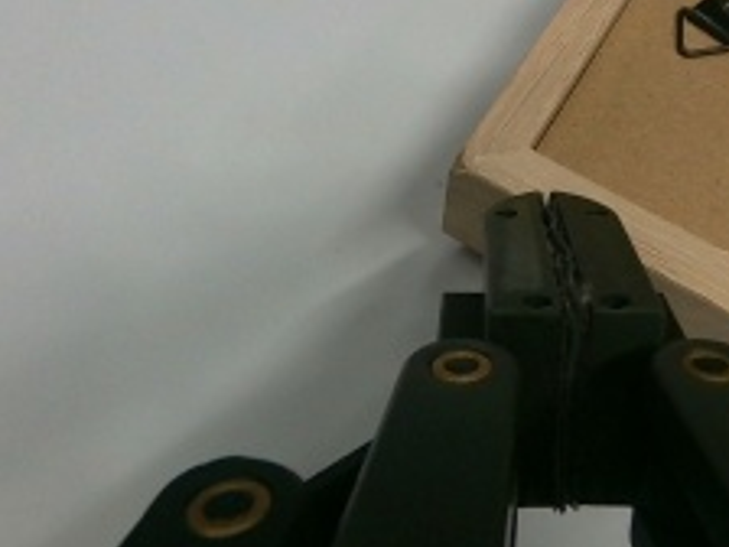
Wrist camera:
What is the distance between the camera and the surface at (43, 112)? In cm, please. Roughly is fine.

Depth: 15 cm.

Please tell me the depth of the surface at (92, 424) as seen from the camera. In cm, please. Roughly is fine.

Depth: 13 cm.

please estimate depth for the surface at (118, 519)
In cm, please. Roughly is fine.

Maybe 12 cm.

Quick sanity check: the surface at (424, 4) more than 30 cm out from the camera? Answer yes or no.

No.

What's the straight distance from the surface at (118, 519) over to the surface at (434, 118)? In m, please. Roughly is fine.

My estimate is 0.09 m.

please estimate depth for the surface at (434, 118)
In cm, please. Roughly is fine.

Roughly 15 cm from the viewpoint.

